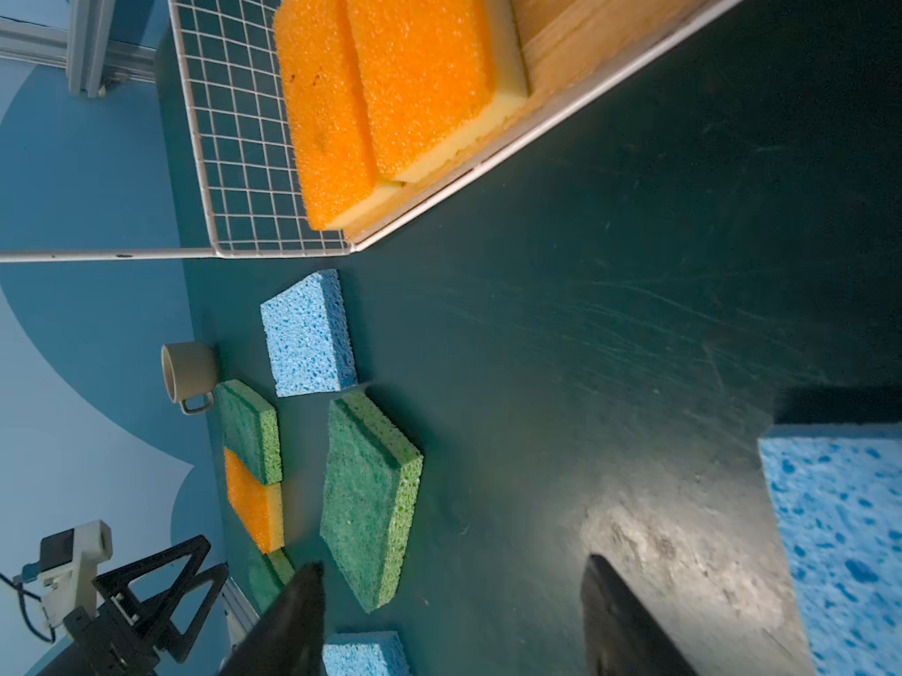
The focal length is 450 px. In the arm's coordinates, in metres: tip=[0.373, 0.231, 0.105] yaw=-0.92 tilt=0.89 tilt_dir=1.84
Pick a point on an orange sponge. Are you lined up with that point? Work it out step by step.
Orange sponge: pixel (255, 499)
Spot straight below the gripper: (645, 466)
Gap right in the picture ≈ -0.369 m
Gap up in the picture ≈ -0.158 m
Picture right, in the arm's axes = (cos(yaw), sin(yaw)) = (cos(-0.92), sin(-0.92)) = (0.606, -0.796)
Picture up, in the arm's axes = (-sin(yaw), cos(yaw)) = (0.796, 0.606)
Move = gap right * picture right + gap up * picture up = -0.369 * (0.606, -0.796) + (-0.158) * (0.796, 0.606) = (-0.349, 0.198) m
New position = tip + move = (0.373, 0.231) + (-0.349, 0.198) = (0.024, 0.429) m
Distance to move = sqrt((-0.349)^2 + 0.198^2) = 0.401 m
Lined up (within 0.02 m)? 0.401 >= 0.02, so no
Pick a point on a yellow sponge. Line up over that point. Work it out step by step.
Yellow sponge: pixel (429, 11)
Spot straight below the gripper: (645, 466)
Gap right in the picture ≈ -0.070 m
Gap up in the picture ≈ 0.145 m
Picture right, in the arm's axes = (cos(yaw), sin(yaw)) = (cos(-0.92), sin(-0.92)) = (0.606, -0.796)
Picture up, in the arm's axes = (-sin(yaw), cos(yaw)) = (0.796, 0.606)
Move = gap right * picture right + gap up * picture up = -0.070 * (0.606, -0.796) + 0.145 * (0.796, 0.606) = (0.073, 0.144) m
New position = tip + move = (0.373, 0.231) + (0.073, 0.144) = (0.446, 0.375) m
Distance to move = sqrt(0.073^2 + 0.144^2) = 0.161 m
Already lined up (within 0.02 m)? 0.161 >= 0.02, so no
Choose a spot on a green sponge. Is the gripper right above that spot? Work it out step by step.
Green sponge: pixel (375, 461)
Spot straight below the gripper: (645, 466)
Gap right in the picture ≈ -0.137 m
Gap up in the picture ≈ -0.038 m
Picture right, in the arm's axes = (cos(yaw), sin(yaw)) = (cos(-0.92), sin(-0.92)) = (0.606, -0.796)
Picture up, in the arm's axes = (-sin(yaw), cos(yaw)) = (0.796, 0.606)
Move = gap right * picture right + gap up * picture up = -0.137 * (0.606, -0.796) + (-0.038) * (0.796, 0.606) = (-0.113, 0.086) m
New position = tip + move = (0.373, 0.231) + (-0.113, 0.086) = (0.260, 0.317) m
Distance to move = sqrt((-0.113)^2 + 0.086^2) = 0.142 m
Lined up (within 0.02 m)? 0.142 >= 0.02, so no
